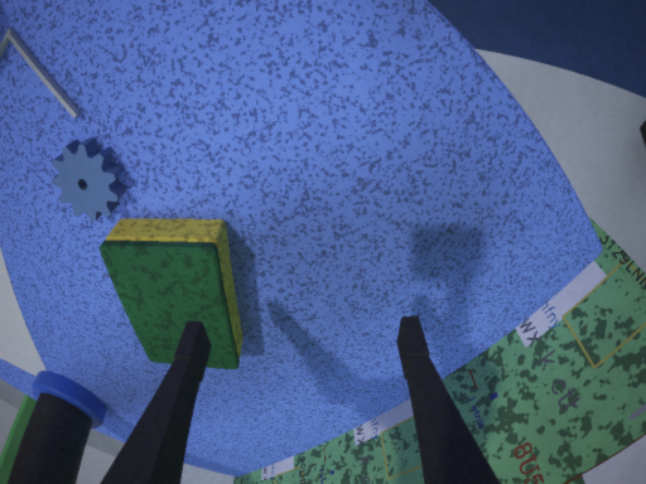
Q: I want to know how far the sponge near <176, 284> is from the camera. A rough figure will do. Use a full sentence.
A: The photo places the sponge near <176, 284> at a depth of 138 mm.
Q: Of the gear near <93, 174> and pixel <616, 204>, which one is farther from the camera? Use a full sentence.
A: Of pixel <616, 204> and the gear near <93, 174>, the more distant from the viewpoint is pixel <616, 204>.
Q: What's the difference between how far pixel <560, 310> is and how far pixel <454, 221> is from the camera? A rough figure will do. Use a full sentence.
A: From the viewpoint, pixel <560, 310> is farther than pixel <454, 221> by approximately 31 mm.
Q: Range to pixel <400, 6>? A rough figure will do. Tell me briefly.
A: The range from the camera to pixel <400, 6> is 99 mm.
